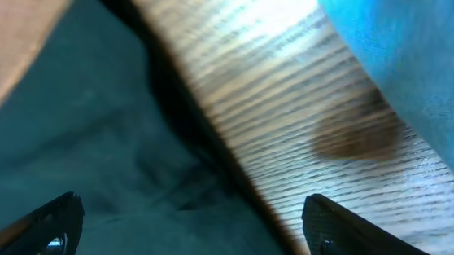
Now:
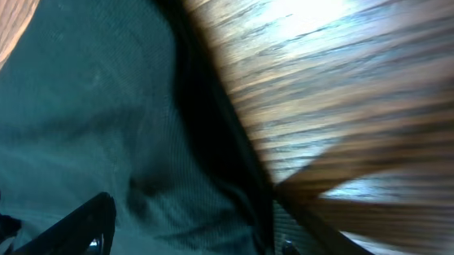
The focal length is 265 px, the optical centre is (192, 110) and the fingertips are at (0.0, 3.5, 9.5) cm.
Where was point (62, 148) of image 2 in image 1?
[56, 165]
